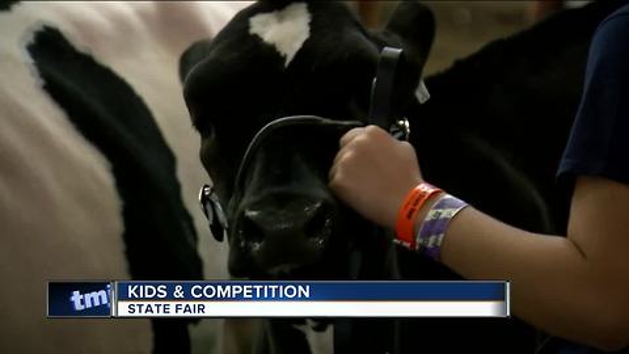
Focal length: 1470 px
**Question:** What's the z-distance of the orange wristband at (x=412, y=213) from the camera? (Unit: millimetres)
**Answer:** Depth: 1358 mm.

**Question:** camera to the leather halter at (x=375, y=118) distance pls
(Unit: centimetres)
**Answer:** Around 142.8 cm.

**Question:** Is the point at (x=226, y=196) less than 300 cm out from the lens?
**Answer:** yes

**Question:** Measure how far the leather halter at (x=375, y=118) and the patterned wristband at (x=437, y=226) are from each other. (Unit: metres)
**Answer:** Around 0.140 m.

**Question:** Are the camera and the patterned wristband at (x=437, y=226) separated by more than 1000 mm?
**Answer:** yes

